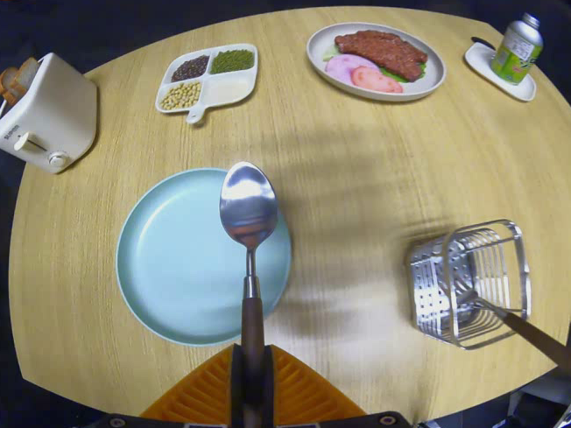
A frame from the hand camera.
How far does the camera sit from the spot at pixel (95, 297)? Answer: 311 mm from the camera.
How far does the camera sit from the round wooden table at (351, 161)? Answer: 312 mm from the camera.
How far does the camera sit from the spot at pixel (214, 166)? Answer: 339 mm from the camera.
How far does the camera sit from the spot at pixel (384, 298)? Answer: 264 mm from the camera.
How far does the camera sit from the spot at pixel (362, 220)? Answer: 290 mm from the camera.
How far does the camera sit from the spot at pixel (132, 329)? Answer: 291 mm from the camera.
